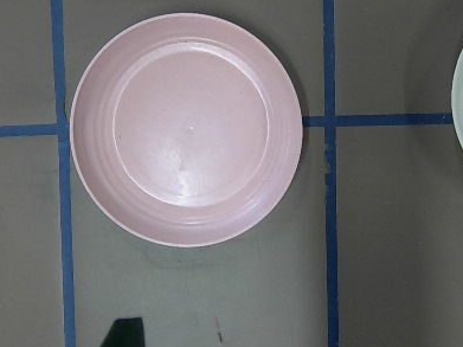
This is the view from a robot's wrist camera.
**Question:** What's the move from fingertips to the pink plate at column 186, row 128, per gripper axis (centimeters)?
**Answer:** 9 centimeters to the left, 2 centimeters up and 34 centimeters forward

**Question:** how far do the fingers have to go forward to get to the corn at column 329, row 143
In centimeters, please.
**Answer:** I can't spot any corn.

